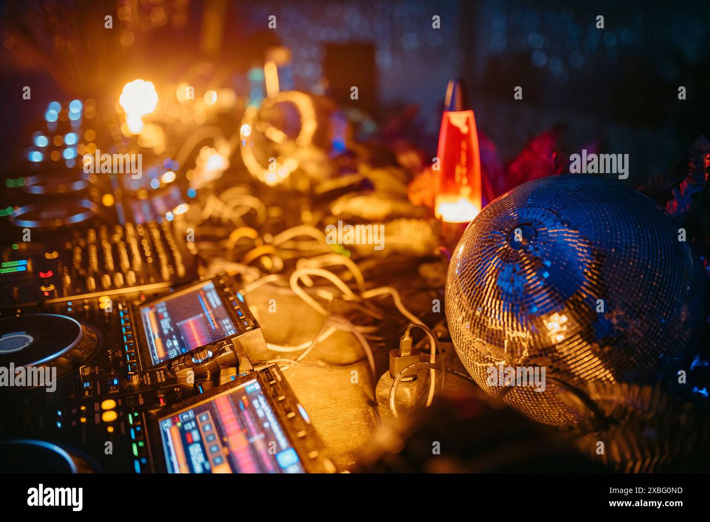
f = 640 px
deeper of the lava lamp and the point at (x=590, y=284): The lava lamp.
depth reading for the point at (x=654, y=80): 147 cm.
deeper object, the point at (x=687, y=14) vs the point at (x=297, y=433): The point at (x=687, y=14).
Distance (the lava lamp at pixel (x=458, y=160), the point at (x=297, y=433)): 64 cm.
